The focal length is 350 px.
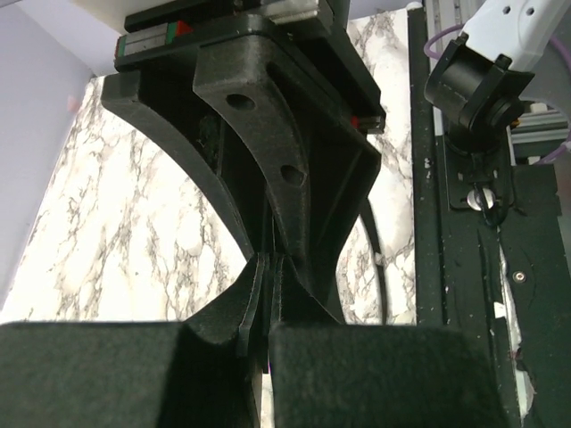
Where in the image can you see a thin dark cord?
[380,267]

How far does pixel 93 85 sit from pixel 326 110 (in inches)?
34.35

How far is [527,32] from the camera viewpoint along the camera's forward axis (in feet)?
0.964

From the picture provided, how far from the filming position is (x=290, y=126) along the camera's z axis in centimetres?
10.3

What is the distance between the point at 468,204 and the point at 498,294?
0.109 m

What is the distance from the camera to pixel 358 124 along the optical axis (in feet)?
0.493

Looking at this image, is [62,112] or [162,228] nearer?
[162,228]

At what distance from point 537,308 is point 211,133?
39.2 centimetres

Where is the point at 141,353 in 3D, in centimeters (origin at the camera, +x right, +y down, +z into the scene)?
(-1.4, 1.3, 3.2)

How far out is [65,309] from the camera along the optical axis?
57.6cm

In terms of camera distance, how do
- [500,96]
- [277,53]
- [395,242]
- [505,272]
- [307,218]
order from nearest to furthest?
[277,53], [307,218], [500,96], [505,272], [395,242]

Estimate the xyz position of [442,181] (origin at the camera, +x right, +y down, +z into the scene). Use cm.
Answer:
(19.8, -4.8, 44.8)

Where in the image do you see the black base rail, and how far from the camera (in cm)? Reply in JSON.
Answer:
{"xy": [464, 294], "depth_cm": 39.2}

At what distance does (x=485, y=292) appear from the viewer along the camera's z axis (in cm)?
38.5

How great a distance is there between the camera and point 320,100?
112 mm

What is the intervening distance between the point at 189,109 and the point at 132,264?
1.665ft

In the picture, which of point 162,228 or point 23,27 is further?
point 23,27

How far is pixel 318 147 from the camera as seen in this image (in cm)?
14.1

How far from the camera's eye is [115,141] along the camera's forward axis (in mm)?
697
